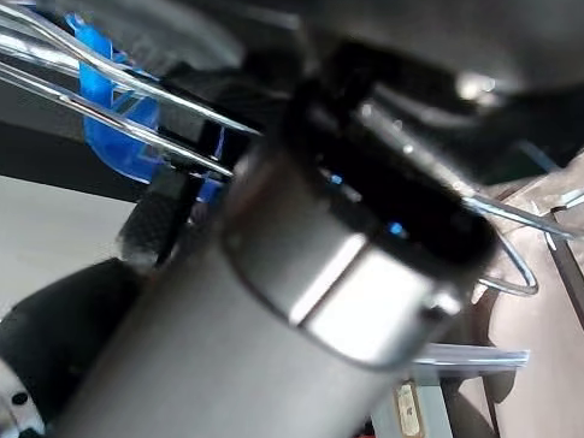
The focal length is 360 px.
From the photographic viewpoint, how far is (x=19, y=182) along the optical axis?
2.430 feet

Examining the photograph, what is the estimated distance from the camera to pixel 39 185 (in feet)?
2.470

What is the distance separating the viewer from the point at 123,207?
2.639 ft

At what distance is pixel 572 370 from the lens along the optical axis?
806mm

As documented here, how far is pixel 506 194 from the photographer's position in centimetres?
88.6
